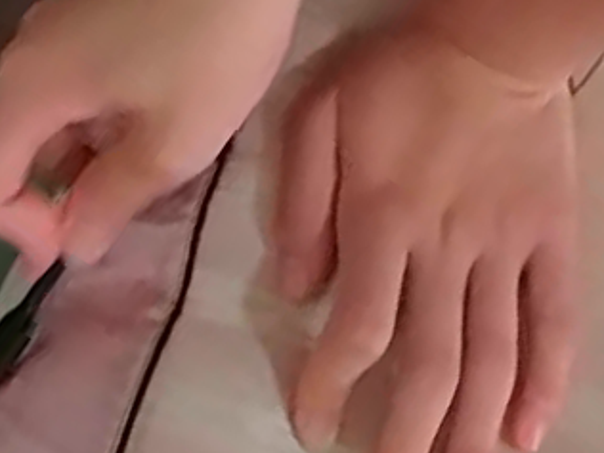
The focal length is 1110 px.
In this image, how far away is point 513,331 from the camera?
346mm

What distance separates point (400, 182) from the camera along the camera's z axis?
1.135ft

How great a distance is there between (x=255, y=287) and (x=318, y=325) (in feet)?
0.083

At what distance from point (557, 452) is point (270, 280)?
0.338ft

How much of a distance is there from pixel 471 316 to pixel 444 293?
1.2cm

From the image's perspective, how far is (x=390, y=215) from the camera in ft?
1.134

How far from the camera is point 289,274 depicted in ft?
1.179

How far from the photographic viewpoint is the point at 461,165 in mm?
352

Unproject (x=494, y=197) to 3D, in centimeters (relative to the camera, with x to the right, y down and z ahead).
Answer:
(6.1, -0.9, 35.2)

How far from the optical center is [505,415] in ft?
1.133

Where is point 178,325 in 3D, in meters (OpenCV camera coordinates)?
(-0.039, 0.032, 0.358)

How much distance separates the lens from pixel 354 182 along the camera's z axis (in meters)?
0.352

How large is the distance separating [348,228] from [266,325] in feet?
0.133

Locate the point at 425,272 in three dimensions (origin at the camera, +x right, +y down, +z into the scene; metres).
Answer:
(0.038, 0.014, 0.344)

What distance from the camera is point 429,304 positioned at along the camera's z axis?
1.121ft

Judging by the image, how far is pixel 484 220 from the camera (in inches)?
13.79

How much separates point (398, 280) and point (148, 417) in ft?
0.283

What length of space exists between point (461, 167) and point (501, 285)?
1.53 inches
